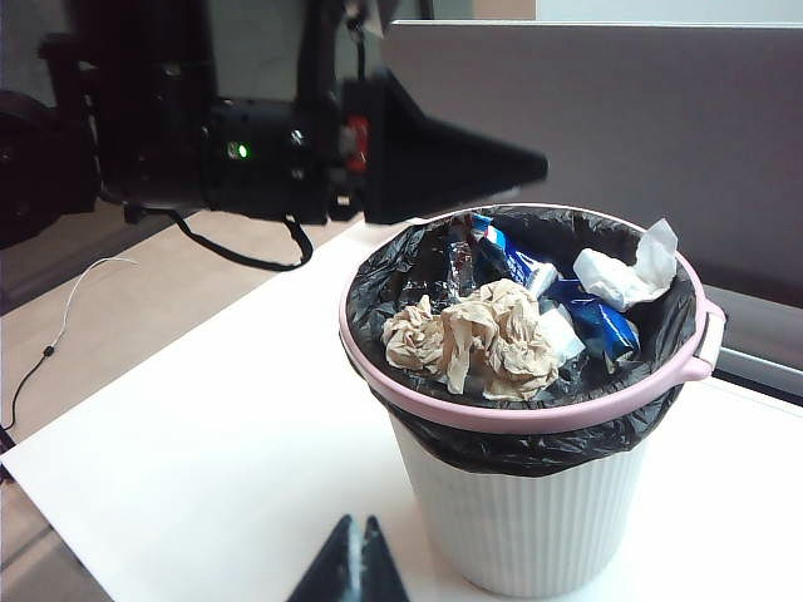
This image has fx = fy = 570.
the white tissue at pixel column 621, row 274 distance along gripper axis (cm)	28.9
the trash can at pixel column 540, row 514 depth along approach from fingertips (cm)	19.4
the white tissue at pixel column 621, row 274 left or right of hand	right
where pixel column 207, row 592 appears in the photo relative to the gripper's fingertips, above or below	below
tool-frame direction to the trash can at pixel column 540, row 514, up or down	down
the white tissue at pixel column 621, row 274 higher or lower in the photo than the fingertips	higher
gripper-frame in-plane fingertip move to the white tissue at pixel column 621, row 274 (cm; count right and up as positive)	(15.1, -11.1)
